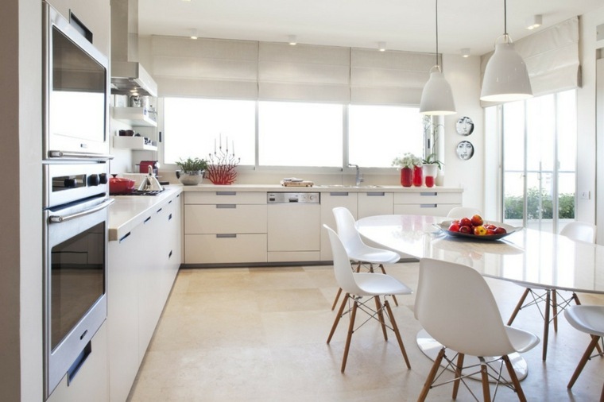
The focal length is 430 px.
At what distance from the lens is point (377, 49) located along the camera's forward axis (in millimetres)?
5578

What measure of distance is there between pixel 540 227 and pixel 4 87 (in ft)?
17.9

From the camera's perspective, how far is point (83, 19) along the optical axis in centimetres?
139

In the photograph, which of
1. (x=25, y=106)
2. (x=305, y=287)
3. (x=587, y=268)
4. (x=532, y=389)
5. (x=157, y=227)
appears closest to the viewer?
(x=25, y=106)

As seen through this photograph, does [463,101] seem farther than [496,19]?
Yes

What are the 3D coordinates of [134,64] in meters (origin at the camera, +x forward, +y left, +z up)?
(3.08, 1.19, 0.97)

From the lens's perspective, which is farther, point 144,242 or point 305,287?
point 305,287

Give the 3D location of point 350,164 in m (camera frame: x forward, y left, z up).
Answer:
(5.69, -0.63, 0.48)

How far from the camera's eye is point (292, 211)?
4980mm

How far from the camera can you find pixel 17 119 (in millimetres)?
938

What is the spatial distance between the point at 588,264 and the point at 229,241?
3.63 meters

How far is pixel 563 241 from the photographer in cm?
251

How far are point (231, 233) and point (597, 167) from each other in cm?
376

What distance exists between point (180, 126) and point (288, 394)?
154 inches

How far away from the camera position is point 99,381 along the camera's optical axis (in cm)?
156

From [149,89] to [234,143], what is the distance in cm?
190

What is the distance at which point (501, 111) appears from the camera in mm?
5770

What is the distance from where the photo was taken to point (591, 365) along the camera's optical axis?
2455 millimetres

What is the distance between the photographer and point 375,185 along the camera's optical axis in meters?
5.71

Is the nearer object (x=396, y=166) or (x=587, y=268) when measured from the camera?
(x=587, y=268)

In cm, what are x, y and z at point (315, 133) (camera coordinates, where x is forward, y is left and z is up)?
(563, -17, 87)

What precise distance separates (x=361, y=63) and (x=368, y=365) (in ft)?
13.5

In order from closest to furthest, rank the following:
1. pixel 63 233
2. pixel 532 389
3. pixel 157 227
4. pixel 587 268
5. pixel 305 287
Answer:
pixel 63 233 < pixel 587 268 < pixel 532 389 < pixel 157 227 < pixel 305 287
